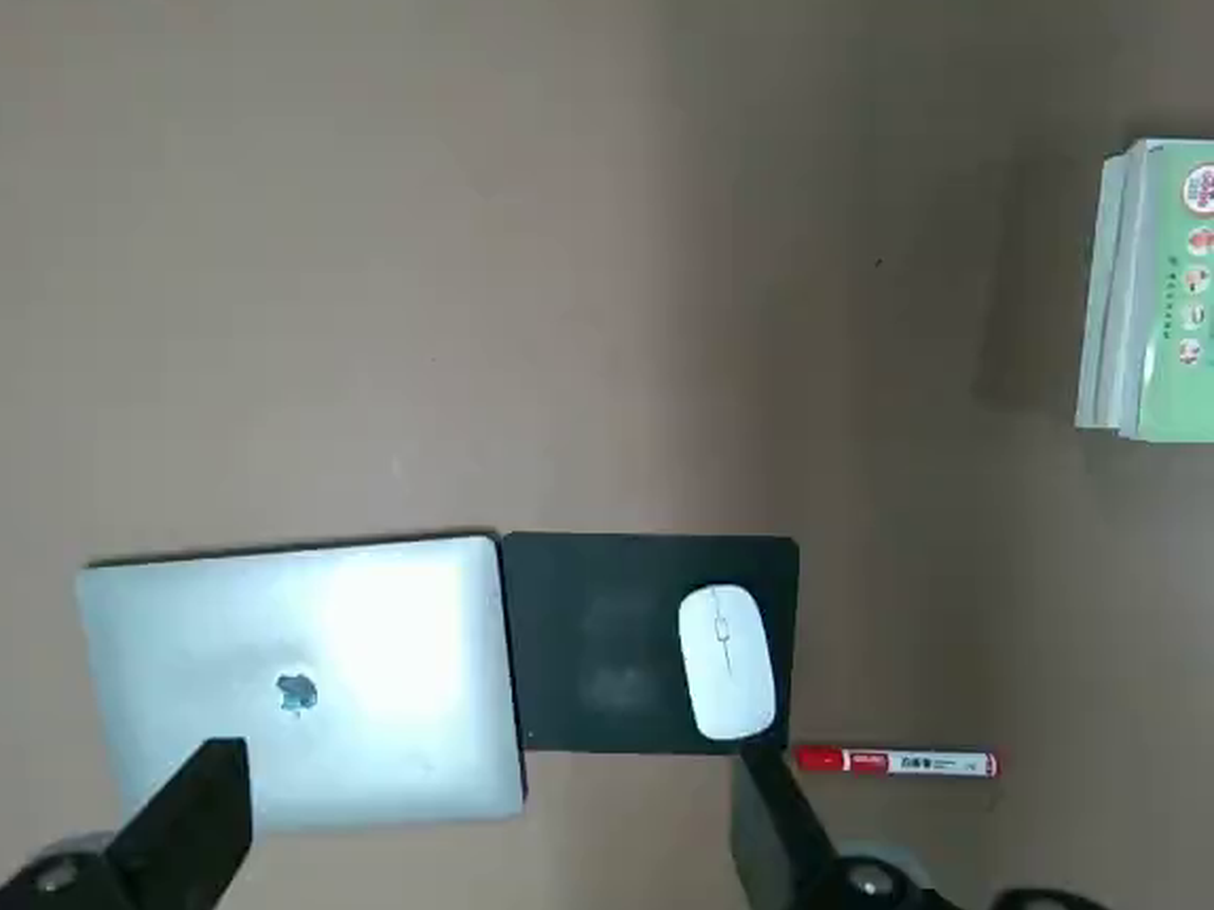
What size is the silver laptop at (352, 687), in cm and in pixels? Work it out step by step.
Physical span ~ 30.5 cm
Endpoints: (101, 708), (508, 674)
Apparent span = sqrt((508 - 101)**2 + (708 - 674)**2) = 408 px
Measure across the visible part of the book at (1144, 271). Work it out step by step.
Physical span ~ 17.9 cm
Endpoints: (1144, 140), (1144, 439)
Apparent span = 439 - 140 = 299 px
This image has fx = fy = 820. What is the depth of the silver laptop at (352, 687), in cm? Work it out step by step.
Distance = focal length * physical span / apparent span = 820 * 30.5 / 408 = 61.3 cm
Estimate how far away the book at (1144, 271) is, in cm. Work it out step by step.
Distance = focal length * physical span / apparent span = 820 * 17.9 / 299 = 49.1 cm
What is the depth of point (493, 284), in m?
0.550
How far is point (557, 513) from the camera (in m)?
0.574
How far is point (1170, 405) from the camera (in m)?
0.495
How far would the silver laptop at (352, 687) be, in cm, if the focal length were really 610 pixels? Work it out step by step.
Distance = focal length * physical span / apparent span = 610 * 30.5 / 408 = 45.6 cm
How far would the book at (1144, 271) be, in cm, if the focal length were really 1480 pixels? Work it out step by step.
Distance = focal length * physical span / apparent span = 1480 * 17.9 / 299 = 88.6 cm
